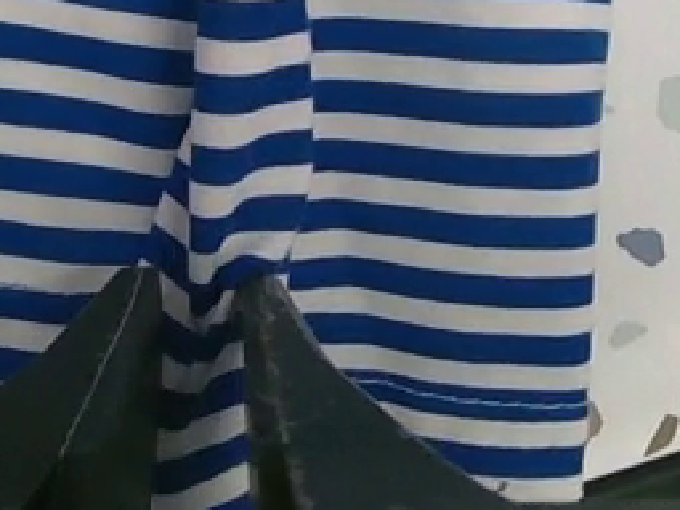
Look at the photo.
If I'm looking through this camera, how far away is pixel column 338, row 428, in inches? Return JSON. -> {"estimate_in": 3.6}
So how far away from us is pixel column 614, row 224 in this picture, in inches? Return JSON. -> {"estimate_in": 8.0}
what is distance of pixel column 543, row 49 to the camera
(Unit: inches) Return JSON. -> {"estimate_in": 6.2}
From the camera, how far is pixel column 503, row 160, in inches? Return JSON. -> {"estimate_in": 6.4}
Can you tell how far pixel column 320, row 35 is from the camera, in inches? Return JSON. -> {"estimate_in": 6.1}
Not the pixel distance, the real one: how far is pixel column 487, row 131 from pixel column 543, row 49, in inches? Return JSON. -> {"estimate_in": 0.6}
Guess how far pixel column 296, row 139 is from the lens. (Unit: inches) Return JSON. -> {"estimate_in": 6.0}
